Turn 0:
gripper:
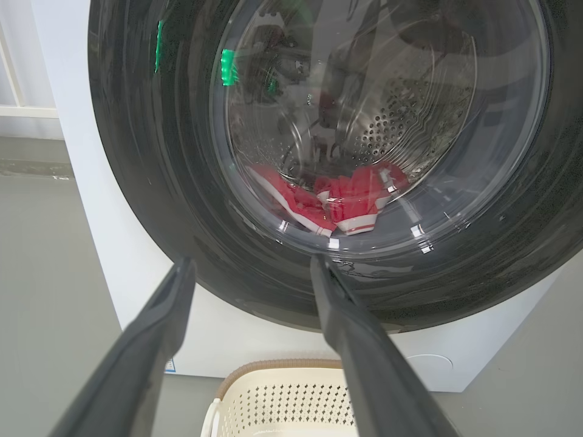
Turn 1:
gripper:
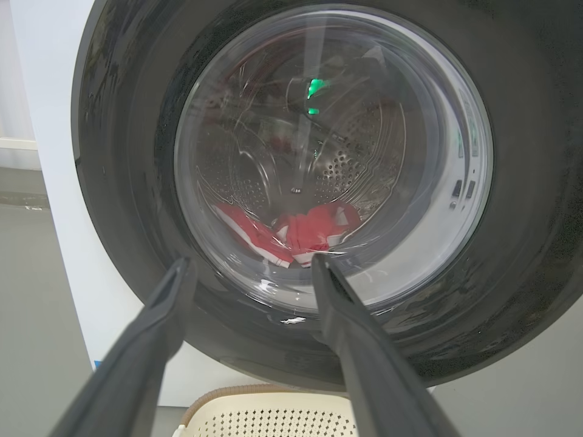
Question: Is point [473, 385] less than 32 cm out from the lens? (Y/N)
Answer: N

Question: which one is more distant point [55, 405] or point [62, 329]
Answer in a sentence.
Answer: Point [62, 329] is deeper.

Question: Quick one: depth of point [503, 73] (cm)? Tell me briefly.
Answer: Maybe 24.7 cm.

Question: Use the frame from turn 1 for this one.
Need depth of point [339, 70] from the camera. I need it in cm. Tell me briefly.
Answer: Close to 28.9 cm.

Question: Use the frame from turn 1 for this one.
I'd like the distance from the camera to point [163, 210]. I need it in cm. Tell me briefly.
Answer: Maybe 28.5 cm.

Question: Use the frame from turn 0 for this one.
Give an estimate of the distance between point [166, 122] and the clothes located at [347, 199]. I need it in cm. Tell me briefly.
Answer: approx 21.8 cm

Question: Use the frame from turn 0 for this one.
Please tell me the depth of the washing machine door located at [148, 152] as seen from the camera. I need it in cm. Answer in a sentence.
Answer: It's 22.8 cm away.

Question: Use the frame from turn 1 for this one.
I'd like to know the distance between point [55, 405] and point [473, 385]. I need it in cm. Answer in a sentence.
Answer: It comes to 78.2 cm.

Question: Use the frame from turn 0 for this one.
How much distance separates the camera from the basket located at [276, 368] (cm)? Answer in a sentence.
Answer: It's 39.8 cm away.

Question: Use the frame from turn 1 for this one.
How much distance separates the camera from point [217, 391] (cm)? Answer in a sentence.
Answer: The depth is 40.1 cm.

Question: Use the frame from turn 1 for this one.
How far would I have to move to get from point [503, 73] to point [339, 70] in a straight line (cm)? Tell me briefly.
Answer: About 13.3 cm, straight-line.

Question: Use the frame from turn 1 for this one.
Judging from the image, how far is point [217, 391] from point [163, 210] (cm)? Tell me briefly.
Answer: 27.1 cm

